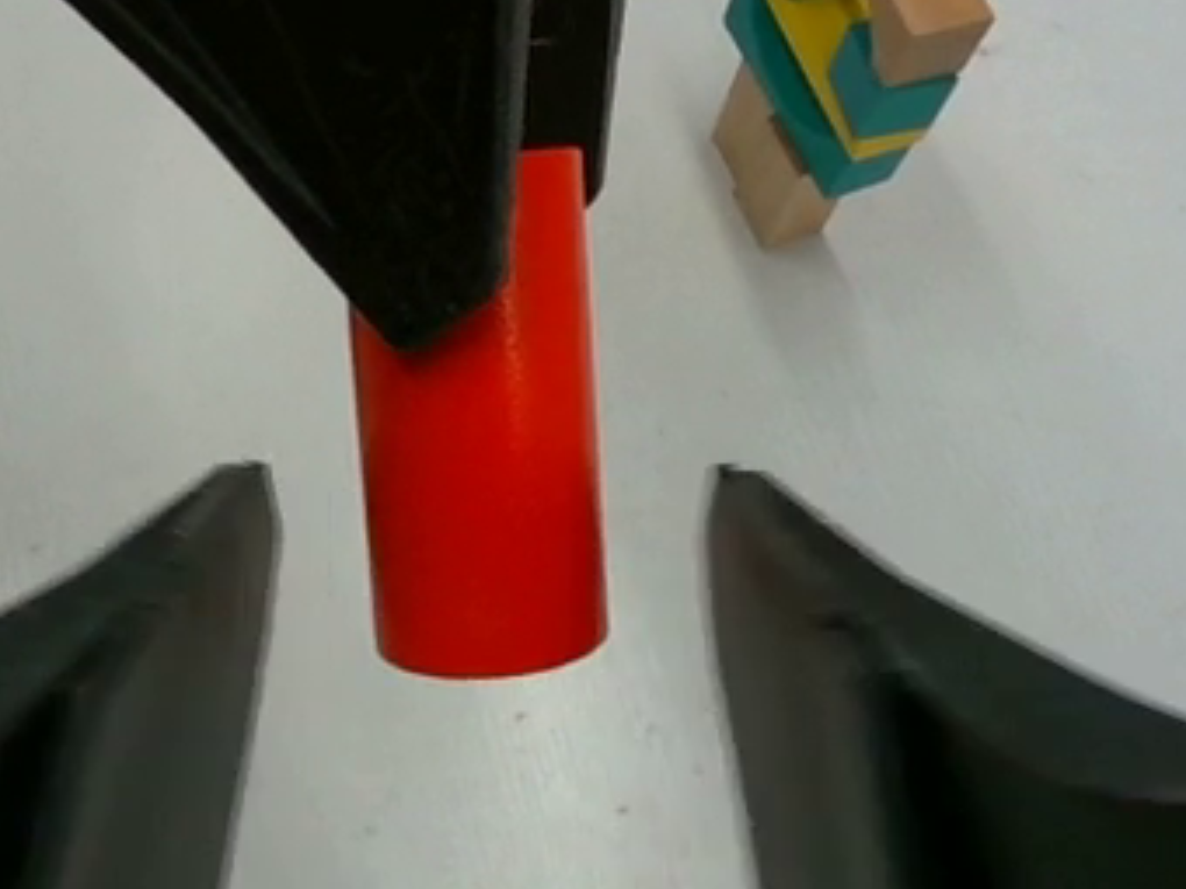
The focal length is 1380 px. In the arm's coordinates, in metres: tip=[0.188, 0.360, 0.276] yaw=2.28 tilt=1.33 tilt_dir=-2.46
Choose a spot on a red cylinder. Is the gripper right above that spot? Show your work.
Red cylinder: at (476, 423)
Spot straight below the gripper: (483, 497)
Gap right in the image: about -0.002 m
Gap up in the image: about -0.001 m
Image right, in the arm's axes = (cos(yaw), sin(yaw)) = (cos(2.28), sin(2.28)) = (-0.651, 0.759)
Image up, in the arm's axes = (-sin(yaw), cos(yaw)) = (-0.759, -0.651)
Move = gap right * image right + gap up * image up = -0.002 * (-0.651, 0.759) + (-0.001) * (-0.759, -0.651) = (0.002, -0.001) m
Goal = tip + move = (0.188, 0.360) + (0.002, -0.001) = (0.190, 0.359) m
Length of the move = sqrt(0.002^2 + (-0.001)^2) = 0.002 m
Lined up (within 0.02 m)? 0.002 < 0.02, so yes
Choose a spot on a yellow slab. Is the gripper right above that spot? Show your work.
Yellow slab: at (817, 22)
Spot straight below the gripper: (483, 497)
Gap right in the image: about 0.113 m
Gap up in the image: about 0.214 m
Image right, in the arm's axes = (cos(yaw), sin(yaw)) = (cos(2.28), sin(2.28)) = (-0.651, 0.759)
Image up, in the arm's axes = (-sin(yaw), cos(yaw)) = (-0.759, -0.651)
Move = gap right * image right + gap up * image up = 0.113 * (-0.651, 0.759) + 0.214 * (-0.759, -0.651) = (-0.236, -0.054) m
Goal = tip + move = (0.188, 0.360) + (-0.236, -0.054) = (-0.048, 0.306) m
Length of the move = sqrt((-0.236)^2 + (-0.054)^2) = 0.242 m
Lined up (within 0.02 m)? 0.242 >= 0.02, so no
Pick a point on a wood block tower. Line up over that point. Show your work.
Wood block tower: at (811, 102)
Spot straight below the gripper: (483, 497)
Gap right in the image: about 0.116 m
Gap up in the image: about 0.200 m
Image right, in the arm's axes = (cos(yaw), sin(yaw)) = (cos(2.28), sin(2.28)) = (-0.651, 0.759)
Image up, in the arm's axes = (-sin(yaw), cos(yaw)) = (-0.759, -0.651)
Move = gap right * image right + gap up * image up = 0.116 * (-0.651, 0.759) + 0.200 * (-0.759, -0.651) = (-0.227, -0.042) m
Goal = tip + move = (0.188, 0.360) + (-0.227, -0.042) = (-0.039, 0.318) m
Length of the move = sqrt((-0.227)^2 + (-0.042)^2) = 0.231 m
Lined up before the move (within 0.02 m)? 0.231 >= 0.02, so no
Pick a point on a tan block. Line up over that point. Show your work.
Tan block: at (779, 196)
Spot straight below the gripper: (483, 497)
Gap right in the image: about 0.115 m
Gap up in the image: about 0.190 m
Image right, in the arm's axes = (cos(yaw), sin(yaw)) = (cos(2.28), sin(2.28)) = (-0.651, 0.759)
Image up, in the arm's axes = (-sin(yaw), cos(yaw)) = (-0.759, -0.651)
Move = gap right * image right + gap up * image up = 0.115 * (-0.651, 0.759) + 0.190 * (-0.759, -0.651) = (-0.219, -0.036) m
Goal = tip + move = (0.188, 0.360) + (-0.219, -0.036) = (-0.031, 0.324) m
Length of the move = sqrt((-0.219)^2 + (-0.036)^2) = 0.222 m
Lined up before the move (within 0.02 m)? 0.222 >= 0.02, so no
